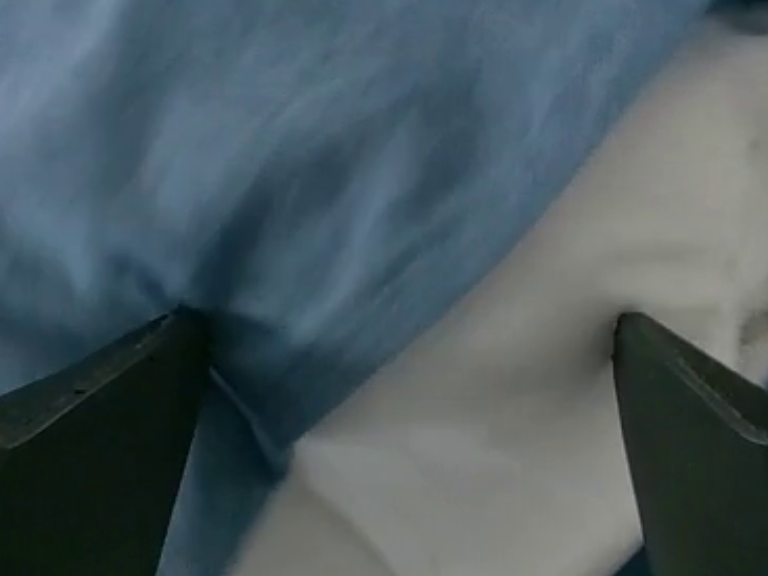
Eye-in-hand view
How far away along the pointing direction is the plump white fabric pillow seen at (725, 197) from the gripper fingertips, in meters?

0.02 m

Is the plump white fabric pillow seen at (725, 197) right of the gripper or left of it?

right

